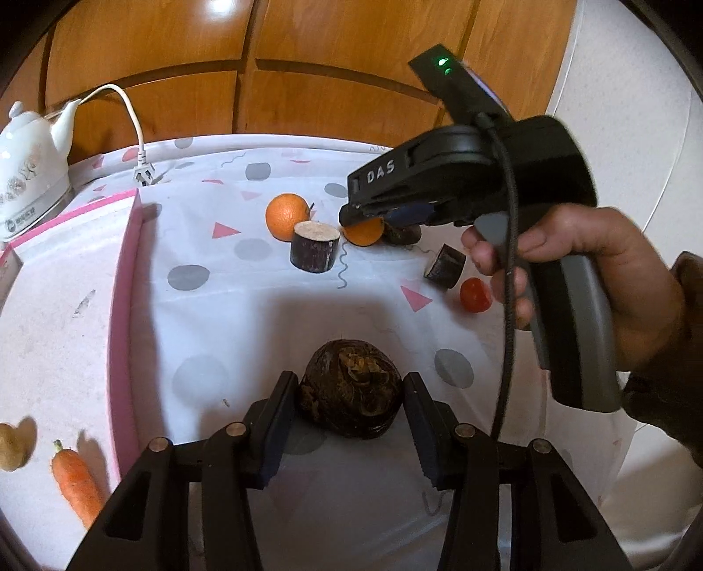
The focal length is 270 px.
Do you know how wide the dark wrinkled fruit at [350, 389] is?

Approximately 4.3cm

The red tomato vs the dark wrinkled fruit at [350, 389], which is nearer the lens?

The dark wrinkled fruit

